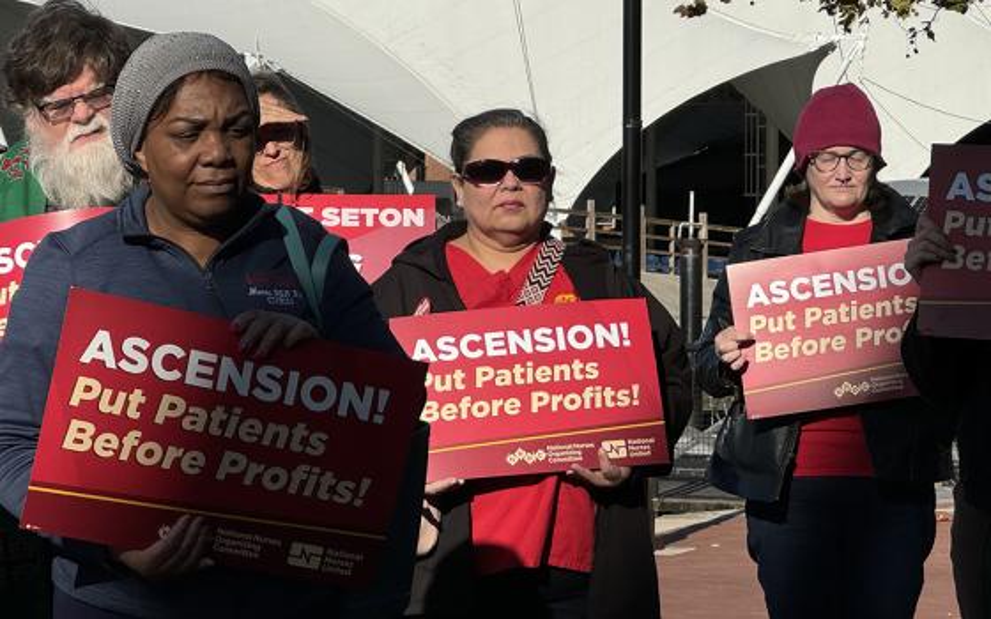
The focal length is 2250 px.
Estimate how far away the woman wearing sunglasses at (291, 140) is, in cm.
668.0
